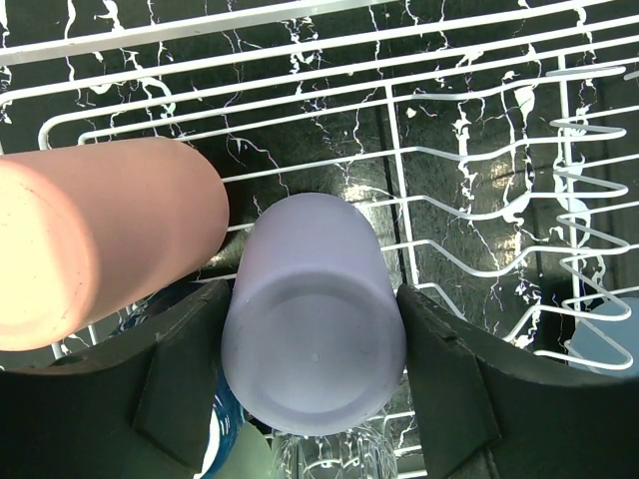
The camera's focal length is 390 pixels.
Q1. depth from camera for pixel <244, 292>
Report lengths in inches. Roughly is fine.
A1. Roughly 5 in

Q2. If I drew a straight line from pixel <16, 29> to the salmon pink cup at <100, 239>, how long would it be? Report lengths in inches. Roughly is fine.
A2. Roughly 9 in

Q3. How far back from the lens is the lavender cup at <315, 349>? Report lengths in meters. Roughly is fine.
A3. Roughly 0.12 m

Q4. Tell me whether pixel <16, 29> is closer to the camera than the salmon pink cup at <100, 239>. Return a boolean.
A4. False

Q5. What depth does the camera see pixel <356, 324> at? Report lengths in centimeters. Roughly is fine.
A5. Roughly 12 cm

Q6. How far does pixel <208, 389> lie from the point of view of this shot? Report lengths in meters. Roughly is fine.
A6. Roughly 0.12 m

